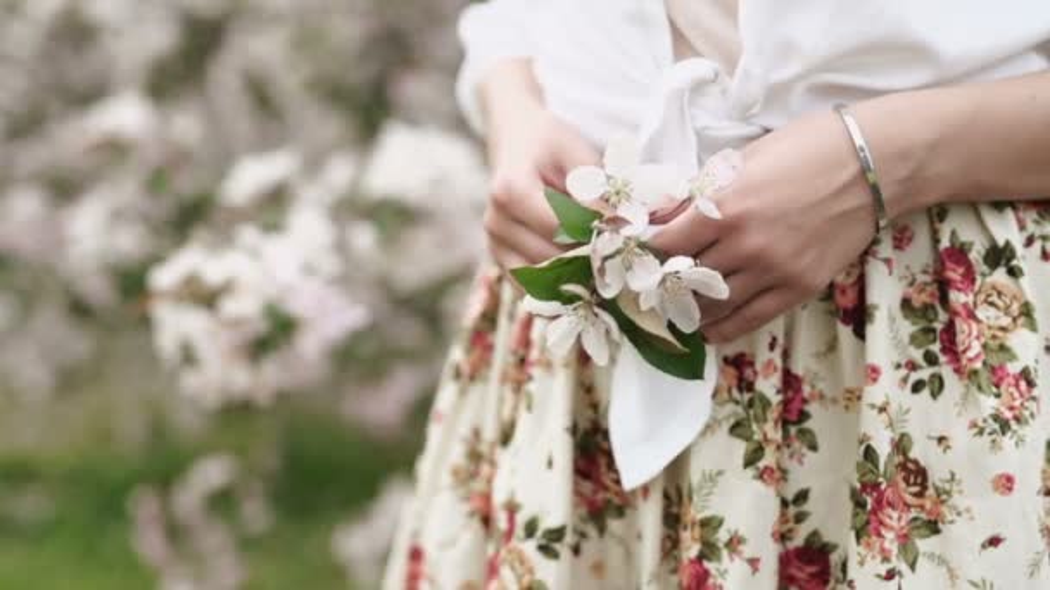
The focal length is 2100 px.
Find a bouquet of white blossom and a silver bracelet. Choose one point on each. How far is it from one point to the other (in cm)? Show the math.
Bouquet of white blossom: pixel (627, 263), depth ≈ 93.7 cm
Silver bracelet: pixel (866, 166), depth ≈ 93.9 cm
Offset in the image plane ≈ 11.5 cm
Depth offset = 93.9 - 93.7 = 0.2 cm
Straight-line distance = √(offset in the image plane² + depth offset²) = √(11.5² + 0.2²) = 11.5 cm
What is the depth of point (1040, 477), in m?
0.949
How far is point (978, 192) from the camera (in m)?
0.952
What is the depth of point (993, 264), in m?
0.963
